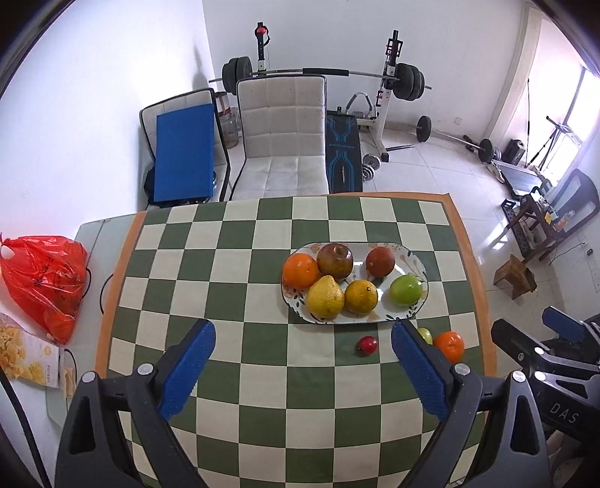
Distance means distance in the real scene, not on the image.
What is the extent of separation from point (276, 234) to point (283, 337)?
0.214m

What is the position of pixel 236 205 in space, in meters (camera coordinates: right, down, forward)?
(-0.154, -0.117, 0.525)

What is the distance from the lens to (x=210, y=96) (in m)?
0.781

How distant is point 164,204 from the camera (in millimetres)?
919

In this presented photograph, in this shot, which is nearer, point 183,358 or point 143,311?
point 183,358

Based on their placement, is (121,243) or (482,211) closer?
(121,243)

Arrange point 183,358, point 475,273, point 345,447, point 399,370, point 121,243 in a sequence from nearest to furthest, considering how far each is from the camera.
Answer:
point 183,358 → point 345,447 → point 399,370 → point 475,273 → point 121,243

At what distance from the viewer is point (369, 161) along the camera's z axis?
158.7 cm

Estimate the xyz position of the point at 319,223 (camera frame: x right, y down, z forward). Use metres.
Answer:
(0.039, -0.067, 0.494)

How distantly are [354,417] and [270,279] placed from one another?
295 mm

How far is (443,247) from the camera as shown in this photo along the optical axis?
461mm

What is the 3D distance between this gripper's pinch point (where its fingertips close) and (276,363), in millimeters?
272

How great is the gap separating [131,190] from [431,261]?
119.5 cm

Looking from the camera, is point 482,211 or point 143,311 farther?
point 482,211

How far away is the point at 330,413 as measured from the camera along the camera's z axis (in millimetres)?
311

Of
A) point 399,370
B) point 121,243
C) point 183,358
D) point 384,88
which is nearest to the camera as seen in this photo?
point 183,358

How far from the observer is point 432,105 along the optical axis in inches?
66.11

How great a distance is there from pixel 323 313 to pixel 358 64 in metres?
2.083

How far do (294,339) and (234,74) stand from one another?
5.495ft

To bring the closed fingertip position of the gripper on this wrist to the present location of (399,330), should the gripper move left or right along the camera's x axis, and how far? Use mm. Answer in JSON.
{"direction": "right", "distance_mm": 49}

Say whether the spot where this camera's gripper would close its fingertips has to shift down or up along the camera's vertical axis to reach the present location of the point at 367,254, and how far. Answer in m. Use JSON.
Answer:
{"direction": "up", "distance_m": 0.035}

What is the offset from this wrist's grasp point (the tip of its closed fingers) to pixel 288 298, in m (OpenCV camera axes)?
(-0.022, 0.039, 0.257)

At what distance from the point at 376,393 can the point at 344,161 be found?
1457 mm

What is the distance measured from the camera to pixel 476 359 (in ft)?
1.085

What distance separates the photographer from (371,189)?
1.551m

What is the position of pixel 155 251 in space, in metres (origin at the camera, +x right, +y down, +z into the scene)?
(-0.347, -0.009, 0.468)

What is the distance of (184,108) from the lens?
77.4 centimetres
